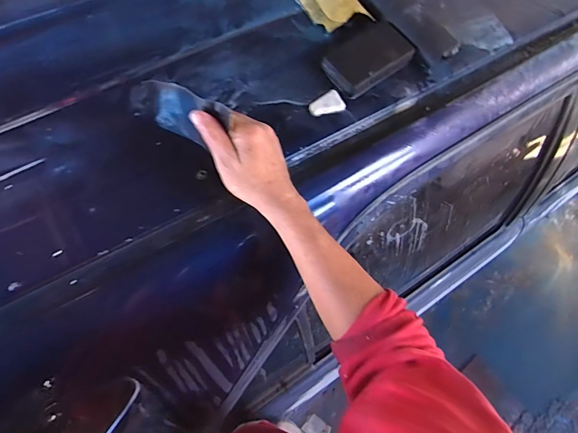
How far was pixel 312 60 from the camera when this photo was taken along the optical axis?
1.823ft

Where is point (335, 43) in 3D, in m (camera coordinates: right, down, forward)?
(0.073, -0.269, 0.567)

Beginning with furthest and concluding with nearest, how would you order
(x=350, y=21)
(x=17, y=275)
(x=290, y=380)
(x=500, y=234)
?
(x=500, y=234) > (x=290, y=380) > (x=350, y=21) > (x=17, y=275)

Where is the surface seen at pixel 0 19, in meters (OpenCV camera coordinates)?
(-0.418, -0.286, 0.527)

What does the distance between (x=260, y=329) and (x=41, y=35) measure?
0.533m

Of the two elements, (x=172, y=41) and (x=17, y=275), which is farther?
(x=172, y=41)

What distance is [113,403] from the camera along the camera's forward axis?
20.60 inches

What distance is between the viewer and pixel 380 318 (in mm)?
370

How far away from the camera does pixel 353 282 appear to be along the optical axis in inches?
15.37

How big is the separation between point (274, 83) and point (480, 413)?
464 millimetres

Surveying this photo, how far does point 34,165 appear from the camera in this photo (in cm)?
44.7

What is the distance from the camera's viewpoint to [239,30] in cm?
56.9

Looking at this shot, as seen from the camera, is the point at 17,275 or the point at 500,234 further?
the point at 500,234

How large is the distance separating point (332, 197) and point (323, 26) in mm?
285

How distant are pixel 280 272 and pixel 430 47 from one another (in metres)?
0.424

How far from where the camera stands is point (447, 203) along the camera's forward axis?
725mm

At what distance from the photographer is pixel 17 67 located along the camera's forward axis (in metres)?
0.515

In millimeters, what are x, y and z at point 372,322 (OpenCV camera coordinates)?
(85, 107, 369)

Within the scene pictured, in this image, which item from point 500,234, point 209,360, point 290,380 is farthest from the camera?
point 500,234

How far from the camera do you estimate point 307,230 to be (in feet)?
1.285

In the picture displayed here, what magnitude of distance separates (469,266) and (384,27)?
81.5cm

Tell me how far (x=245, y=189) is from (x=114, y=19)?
38.3cm
